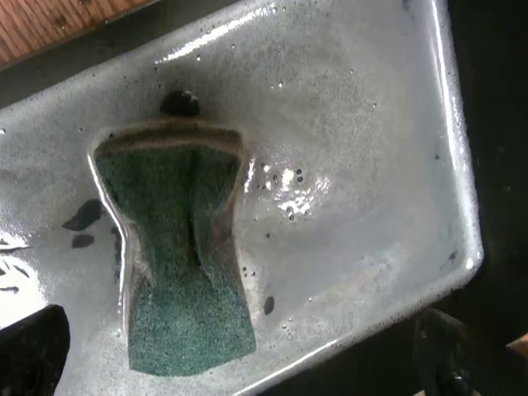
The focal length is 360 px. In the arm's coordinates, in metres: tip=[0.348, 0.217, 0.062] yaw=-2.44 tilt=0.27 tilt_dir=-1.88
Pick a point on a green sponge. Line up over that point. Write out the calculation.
Green sponge: pixel (180, 252)
Spot straight below the gripper: (206, 234)
Error right in the picture ≈ -0.011 m
Error up in the picture ≈ 0.000 m
Picture right, in the arm's axes = (cos(yaw), sin(yaw)) = (cos(-2.44), sin(-2.44)) = (-0.764, -0.645)
Picture up, in the arm's axes = (-sin(yaw), cos(yaw)) = (0.645, -0.764)
Move = error right × picture right + error up × picture up = -0.011 × (-0.764, -0.645) + 0.000 × (0.645, -0.764) = (0.008, 0.007) m
Target = tip + move = (0.348, 0.217) + (0.008, 0.007) = (0.356, 0.224) m
Length of the move = √(0.008² + 0.007²) = 0.011 m
Already lined up (within 0.02 m)? 0.011 < 0.02, so yes
